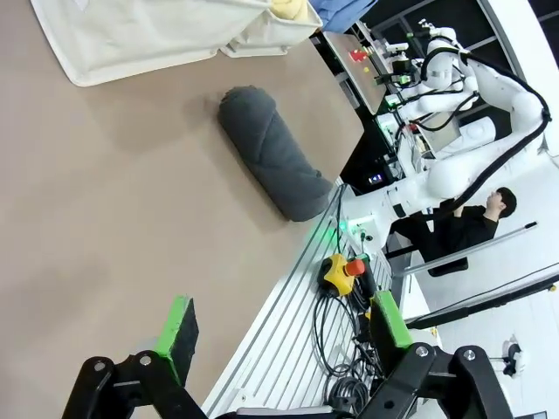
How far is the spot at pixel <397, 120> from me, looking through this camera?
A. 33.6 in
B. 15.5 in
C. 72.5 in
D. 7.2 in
C. 72.5 in
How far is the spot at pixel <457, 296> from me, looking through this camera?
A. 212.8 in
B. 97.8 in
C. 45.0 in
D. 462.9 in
B. 97.8 in
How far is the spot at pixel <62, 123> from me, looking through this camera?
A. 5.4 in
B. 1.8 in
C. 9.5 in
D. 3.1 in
C. 9.5 in
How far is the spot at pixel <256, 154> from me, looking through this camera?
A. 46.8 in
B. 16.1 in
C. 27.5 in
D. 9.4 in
B. 16.1 in
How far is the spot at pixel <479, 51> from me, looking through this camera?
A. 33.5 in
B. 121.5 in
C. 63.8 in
B. 121.5 in
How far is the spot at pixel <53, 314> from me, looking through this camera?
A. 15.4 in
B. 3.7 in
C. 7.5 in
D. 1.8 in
C. 7.5 in
